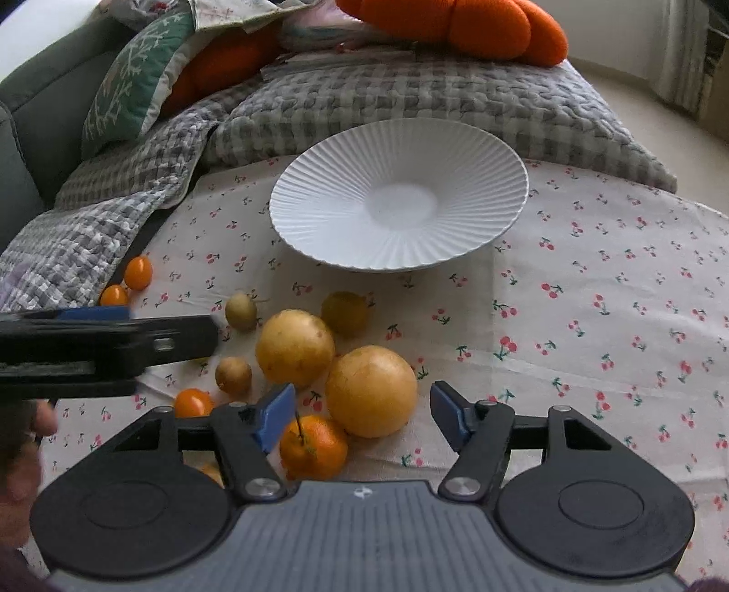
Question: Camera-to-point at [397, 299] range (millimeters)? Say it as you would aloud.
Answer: Two hundred thirty-nine millimetres.

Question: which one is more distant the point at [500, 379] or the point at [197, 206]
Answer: The point at [197, 206].

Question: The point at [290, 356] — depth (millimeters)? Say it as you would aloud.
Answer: One hundred ninety-five millimetres.

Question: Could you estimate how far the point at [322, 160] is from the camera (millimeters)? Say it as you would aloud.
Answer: Three hundred six millimetres.

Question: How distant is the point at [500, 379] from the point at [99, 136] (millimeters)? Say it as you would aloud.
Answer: Seven hundred twenty-one millimetres.

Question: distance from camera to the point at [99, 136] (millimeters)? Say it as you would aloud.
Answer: Four hundred twenty-seven millimetres.

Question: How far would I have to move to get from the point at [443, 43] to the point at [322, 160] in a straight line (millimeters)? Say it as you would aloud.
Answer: Two hundred sixty-six millimetres.

